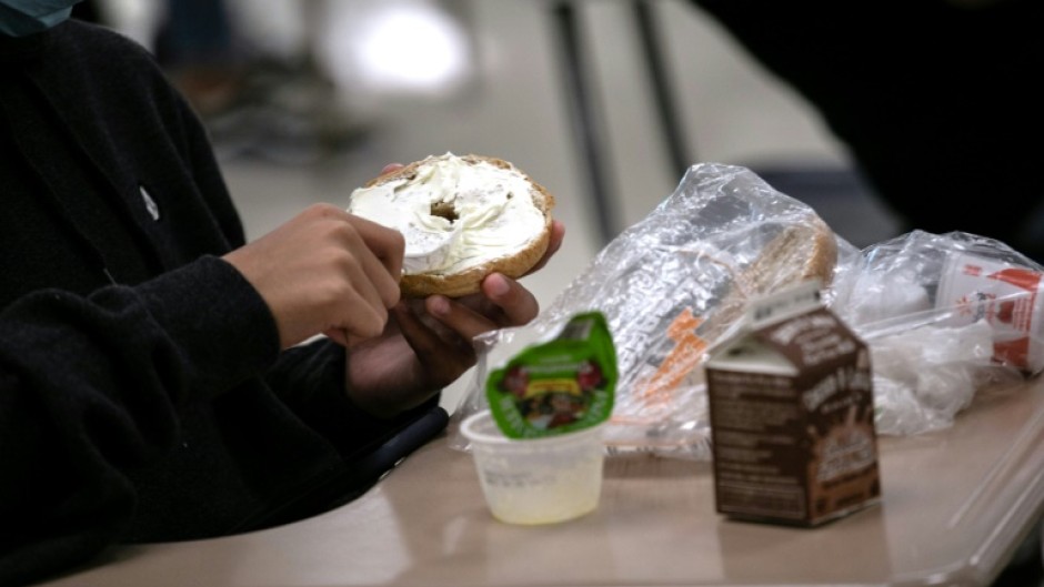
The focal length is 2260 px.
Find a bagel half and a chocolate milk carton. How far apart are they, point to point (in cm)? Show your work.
Bagel half: at (459, 220), depth ≈ 122.1 cm
Chocolate milk carton: at (792, 415), depth ≈ 91.9 cm
Difference across the image ≈ 16.9 cm
Depth difference = 122.1 - 91.9 = 30.2 cm
Straight-line distance = sqrt(difference across the image^2 + depth difference^2) = sqrt(16.9^2 + 30.2^2) = 34.6 cm
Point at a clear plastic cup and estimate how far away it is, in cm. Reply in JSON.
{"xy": [536, 472], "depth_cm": 97.9}
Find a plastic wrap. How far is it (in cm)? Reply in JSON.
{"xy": [678, 300], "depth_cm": 111.9}
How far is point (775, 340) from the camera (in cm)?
92.5
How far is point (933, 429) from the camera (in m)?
1.056
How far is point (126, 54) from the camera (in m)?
1.330
